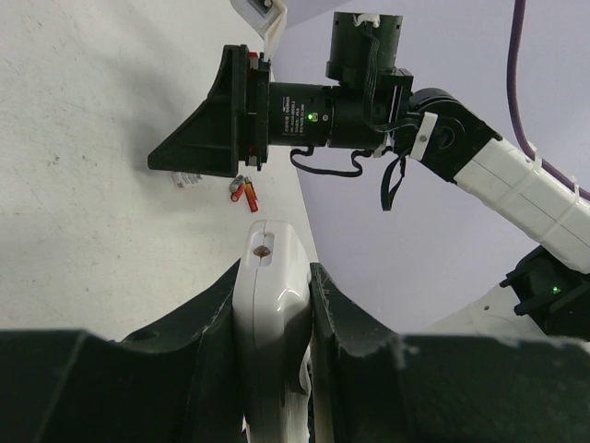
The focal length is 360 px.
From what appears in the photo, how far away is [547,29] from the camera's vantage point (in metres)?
0.720

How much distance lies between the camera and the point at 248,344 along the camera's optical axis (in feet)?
0.308

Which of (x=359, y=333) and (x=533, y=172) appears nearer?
(x=359, y=333)

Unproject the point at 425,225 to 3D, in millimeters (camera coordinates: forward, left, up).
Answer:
(788, -288, 0)

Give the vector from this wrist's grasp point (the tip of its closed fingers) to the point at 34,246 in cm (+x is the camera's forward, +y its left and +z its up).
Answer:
(7.0, 15.3, 0.4)

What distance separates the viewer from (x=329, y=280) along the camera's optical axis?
11.9 centimetres

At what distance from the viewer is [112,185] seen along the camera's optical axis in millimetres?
292

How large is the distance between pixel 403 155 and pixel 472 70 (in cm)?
59.5

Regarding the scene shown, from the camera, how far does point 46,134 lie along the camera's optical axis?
24.7 centimetres

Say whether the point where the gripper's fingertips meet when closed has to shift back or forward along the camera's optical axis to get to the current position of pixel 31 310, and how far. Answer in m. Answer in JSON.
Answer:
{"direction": "forward", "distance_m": 0.059}

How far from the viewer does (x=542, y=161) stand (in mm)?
332

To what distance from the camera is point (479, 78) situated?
0.759 meters

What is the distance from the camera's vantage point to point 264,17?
0.298 meters

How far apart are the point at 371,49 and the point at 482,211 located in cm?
58.5

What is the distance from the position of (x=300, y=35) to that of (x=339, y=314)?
0.948 meters

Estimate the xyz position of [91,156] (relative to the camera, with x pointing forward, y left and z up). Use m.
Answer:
(0.280, 0.157, 0.054)

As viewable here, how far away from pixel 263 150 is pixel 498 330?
1.091 ft

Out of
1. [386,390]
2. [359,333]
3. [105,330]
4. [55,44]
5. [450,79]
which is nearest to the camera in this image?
[386,390]

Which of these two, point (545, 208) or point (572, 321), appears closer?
point (545, 208)

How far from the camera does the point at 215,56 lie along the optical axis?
563 millimetres

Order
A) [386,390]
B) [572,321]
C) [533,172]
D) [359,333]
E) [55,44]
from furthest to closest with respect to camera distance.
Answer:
[572,321] → [533,172] → [55,44] → [359,333] → [386,390]

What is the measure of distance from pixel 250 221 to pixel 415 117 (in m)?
0.298

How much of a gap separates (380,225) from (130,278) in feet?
2.055

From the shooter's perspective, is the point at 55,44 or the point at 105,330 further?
the point at 55,44

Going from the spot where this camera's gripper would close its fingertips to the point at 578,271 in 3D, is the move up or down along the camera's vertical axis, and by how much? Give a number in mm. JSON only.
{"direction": "down", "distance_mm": 30}

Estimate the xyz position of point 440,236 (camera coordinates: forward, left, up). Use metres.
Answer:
(0.778, -0.317, -0.024)

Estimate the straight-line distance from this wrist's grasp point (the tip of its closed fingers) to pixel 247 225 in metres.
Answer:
0.375
